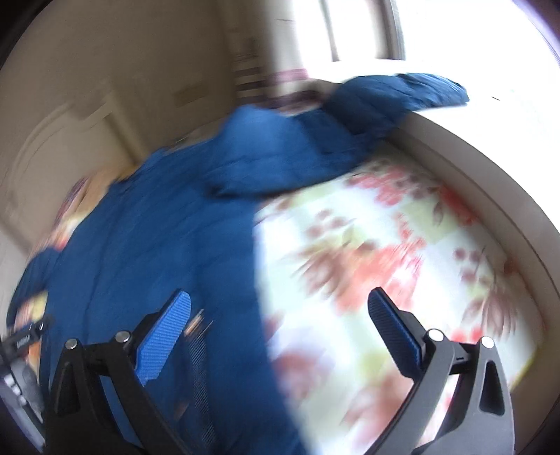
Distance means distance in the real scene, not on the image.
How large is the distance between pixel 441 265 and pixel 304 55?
1.538ft

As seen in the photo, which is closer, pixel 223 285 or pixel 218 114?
pixel 223 285

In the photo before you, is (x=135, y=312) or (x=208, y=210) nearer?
(x=135, y=312)

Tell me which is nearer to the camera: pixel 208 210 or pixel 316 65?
pixel 208 210

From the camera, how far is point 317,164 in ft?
0.924

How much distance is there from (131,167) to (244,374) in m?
1.279

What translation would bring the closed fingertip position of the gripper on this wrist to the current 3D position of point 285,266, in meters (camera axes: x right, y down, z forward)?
(0.005, -0.001, 0.082)

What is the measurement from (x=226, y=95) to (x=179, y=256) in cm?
105.9

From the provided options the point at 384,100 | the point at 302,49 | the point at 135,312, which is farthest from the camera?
the point at 302,49

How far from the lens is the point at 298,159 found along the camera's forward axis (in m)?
0.291

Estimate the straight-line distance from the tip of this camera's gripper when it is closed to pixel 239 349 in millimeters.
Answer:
69

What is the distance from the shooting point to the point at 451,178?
7.95 inches

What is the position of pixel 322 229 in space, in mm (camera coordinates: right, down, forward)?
(46, -1, 228)

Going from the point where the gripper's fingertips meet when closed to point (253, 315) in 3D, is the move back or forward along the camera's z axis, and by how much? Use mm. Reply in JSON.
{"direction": "forward", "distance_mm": 37}

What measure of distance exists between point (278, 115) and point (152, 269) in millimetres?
312

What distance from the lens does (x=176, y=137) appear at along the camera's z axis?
3.322ft

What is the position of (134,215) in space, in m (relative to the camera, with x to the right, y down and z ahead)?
(-0.257, -0.026, 0.322)

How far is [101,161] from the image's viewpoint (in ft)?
2.916

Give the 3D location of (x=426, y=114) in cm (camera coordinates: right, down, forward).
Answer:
(19.8, -15.5, 20.8)

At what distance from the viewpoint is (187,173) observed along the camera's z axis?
1.120 ft

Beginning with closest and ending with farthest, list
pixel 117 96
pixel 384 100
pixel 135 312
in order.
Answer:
1. pixel 135 312
2. pixel 384 100
3. pixel 117 96

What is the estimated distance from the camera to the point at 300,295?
188 mm

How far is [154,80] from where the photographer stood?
29.62 inches

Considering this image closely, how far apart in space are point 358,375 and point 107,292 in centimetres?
31.0

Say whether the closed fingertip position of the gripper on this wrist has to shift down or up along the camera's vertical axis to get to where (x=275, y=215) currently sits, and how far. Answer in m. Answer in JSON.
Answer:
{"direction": "up", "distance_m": 0.054}

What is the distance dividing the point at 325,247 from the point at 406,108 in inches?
8.48

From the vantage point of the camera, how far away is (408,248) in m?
0.185
